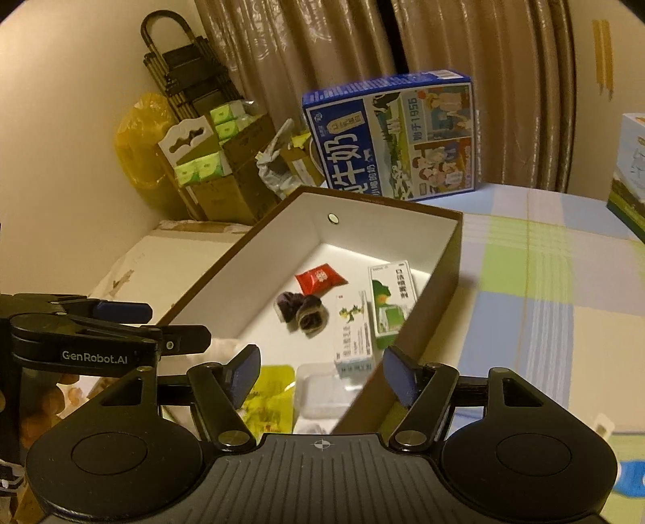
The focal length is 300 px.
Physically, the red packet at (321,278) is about 0.055 m in length.
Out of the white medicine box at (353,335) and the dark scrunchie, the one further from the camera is the dark scrunchie.
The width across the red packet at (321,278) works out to 0.036 m.
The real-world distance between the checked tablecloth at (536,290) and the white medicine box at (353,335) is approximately 0.259 m.
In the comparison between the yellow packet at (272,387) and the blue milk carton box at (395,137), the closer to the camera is the yellow packet.
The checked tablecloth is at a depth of 0.328 m.
